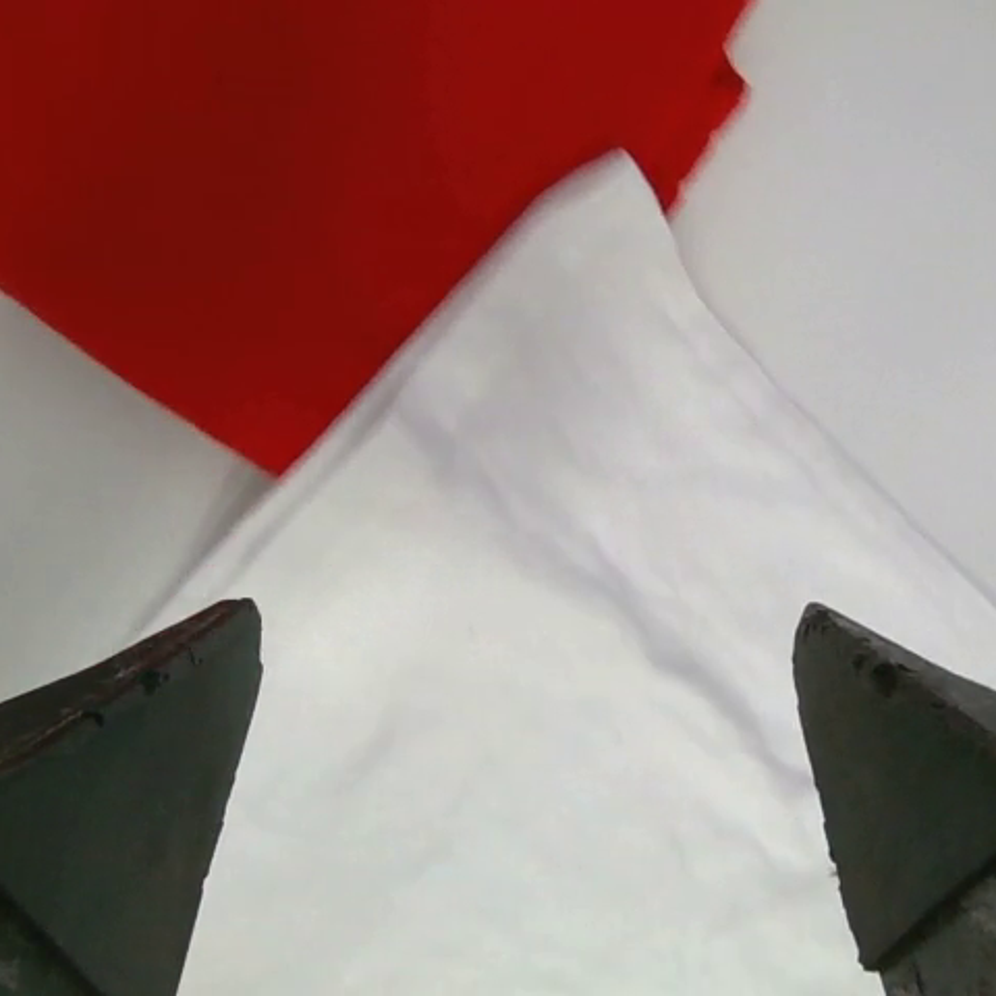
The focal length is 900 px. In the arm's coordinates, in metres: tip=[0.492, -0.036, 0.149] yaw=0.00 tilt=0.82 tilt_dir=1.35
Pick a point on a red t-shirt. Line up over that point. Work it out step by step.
Red t-shirt: at (167, 187)
Where the gripper would land: (426, 535)
Error right in the picture ≈ -0.070 m
Error up in the picture ≈ 0.096 m
Picture right, in the arm's axes = (cos(yaw), sin(yaw)) = (cos(0.00), sin(0.00)) = (1.000, 0.000)
Picture up, in the arm's axes = (-sin(yaw), cos(yaw)) = (0.000, 1.000)
Move = error right * picture right + error up * picture up = -0.070 * (1.000, 0.000) + 0.096 * (0.000, 1.000) = (-0.070, 0.096) m
New position = tip + move = (0.492, -0.036) + (-0.070, 0.096) = (0.422, 0.060) m
Distance to move = sqrt((-0.070)^2 + 0.096^2) = 0.119 m
Lined up already (within 0.02 m)? 0.119 >= 0.02, so no
